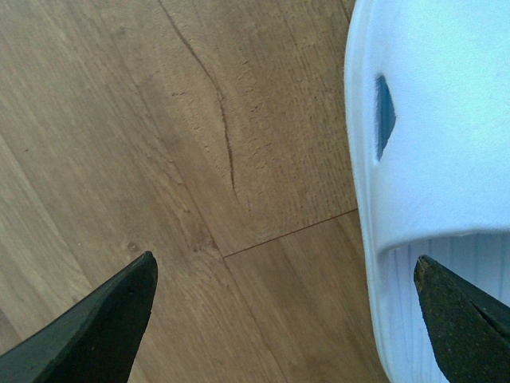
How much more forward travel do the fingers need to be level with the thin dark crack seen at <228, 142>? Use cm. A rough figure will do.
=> ~7 centimeters
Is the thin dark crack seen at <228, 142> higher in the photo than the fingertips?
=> yes
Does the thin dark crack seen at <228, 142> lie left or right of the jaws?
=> left
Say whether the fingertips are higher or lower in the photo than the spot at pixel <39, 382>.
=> higher
